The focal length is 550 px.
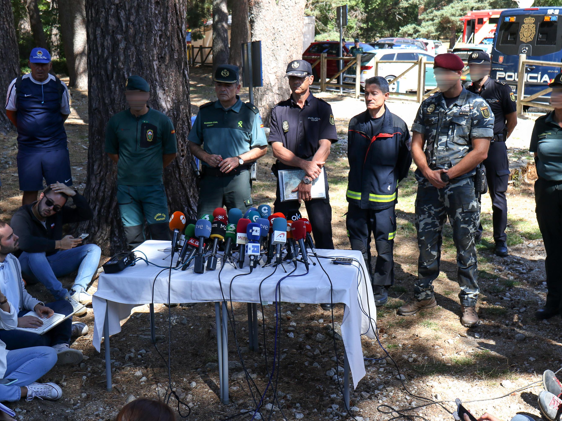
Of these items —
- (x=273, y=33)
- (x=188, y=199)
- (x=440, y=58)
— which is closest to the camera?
(x=440, y=58)

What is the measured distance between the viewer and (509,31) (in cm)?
1428

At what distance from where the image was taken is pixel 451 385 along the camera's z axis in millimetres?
3793

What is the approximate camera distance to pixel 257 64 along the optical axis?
7.34 meters

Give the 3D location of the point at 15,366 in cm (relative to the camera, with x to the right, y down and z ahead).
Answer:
(-176, 103, 363)

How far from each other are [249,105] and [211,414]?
271 cm

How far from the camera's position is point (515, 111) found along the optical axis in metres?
5.77

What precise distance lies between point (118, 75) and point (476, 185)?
12.1ft

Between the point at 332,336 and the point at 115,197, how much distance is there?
2824mm

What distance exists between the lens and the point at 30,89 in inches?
232

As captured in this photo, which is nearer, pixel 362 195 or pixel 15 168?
pixel 362 195

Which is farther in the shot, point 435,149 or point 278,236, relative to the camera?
point 435,149

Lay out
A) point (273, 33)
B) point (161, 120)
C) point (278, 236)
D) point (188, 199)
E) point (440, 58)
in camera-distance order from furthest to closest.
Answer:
point (273, 33)
point (188, 199)
point (161, 120)
point (440, 58)
point (278, 236)

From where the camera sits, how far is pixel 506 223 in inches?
246

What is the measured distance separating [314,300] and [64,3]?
15.4 meters

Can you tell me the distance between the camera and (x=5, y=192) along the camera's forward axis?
25.6 ft

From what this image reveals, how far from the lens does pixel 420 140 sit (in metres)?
4.57

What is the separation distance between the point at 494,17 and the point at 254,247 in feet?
84.2

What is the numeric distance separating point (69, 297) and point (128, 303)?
1.65 metres

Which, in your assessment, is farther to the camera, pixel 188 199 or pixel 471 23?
pixel 471 23

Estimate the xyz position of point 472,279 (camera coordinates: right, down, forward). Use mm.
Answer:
(1608, 575, 4550)

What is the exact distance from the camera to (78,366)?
4.12 metres

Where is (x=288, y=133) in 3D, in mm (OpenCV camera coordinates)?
(68, -694, 4886)
